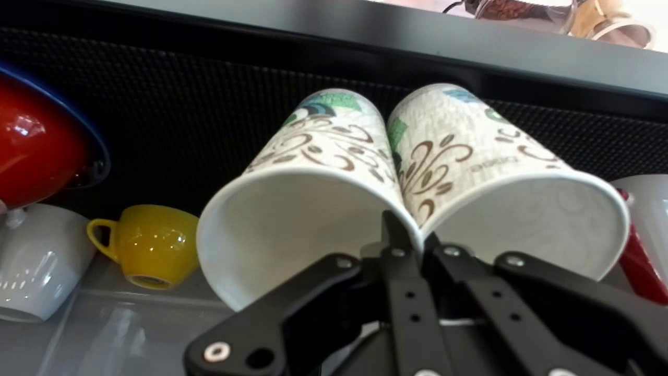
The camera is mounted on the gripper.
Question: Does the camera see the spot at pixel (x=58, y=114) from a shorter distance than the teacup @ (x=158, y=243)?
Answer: Yes.

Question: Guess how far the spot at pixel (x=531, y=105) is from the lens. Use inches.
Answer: 9.3 inches.

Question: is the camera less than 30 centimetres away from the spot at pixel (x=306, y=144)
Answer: Yes.

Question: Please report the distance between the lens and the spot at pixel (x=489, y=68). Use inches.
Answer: 8.6 inches.

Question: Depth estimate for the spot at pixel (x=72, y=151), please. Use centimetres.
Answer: 25.8 centimetres.

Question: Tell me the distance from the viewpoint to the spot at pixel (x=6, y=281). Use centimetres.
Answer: 35.5 centimetres.

